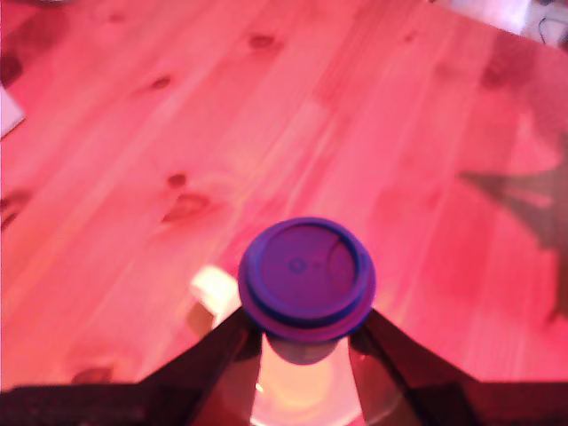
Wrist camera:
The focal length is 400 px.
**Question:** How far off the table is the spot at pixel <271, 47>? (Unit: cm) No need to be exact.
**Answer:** 0cm.

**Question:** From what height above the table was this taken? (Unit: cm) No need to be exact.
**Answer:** 27cm.

